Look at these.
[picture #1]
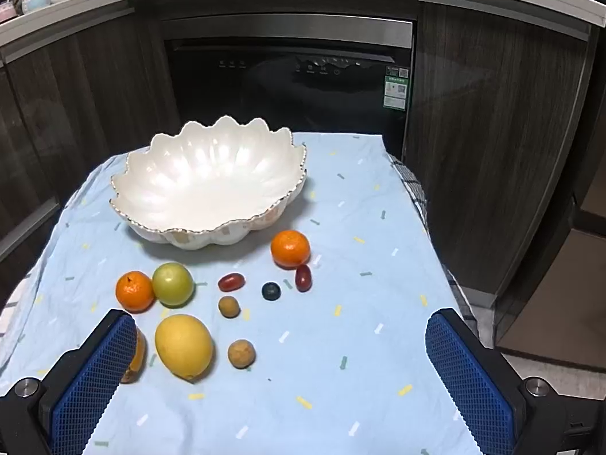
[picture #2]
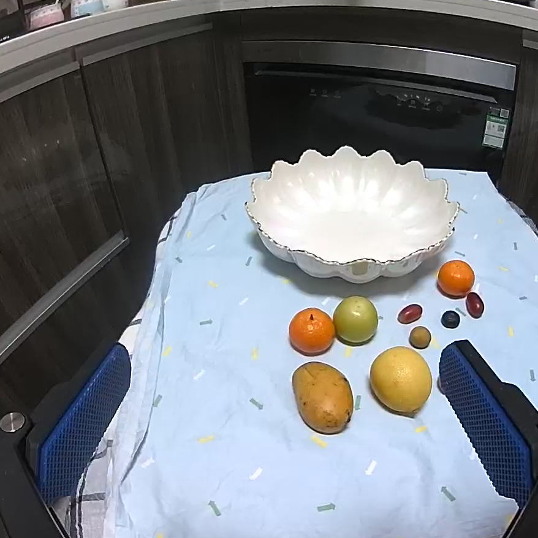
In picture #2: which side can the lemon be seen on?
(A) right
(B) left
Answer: A
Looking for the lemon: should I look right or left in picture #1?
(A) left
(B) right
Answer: A
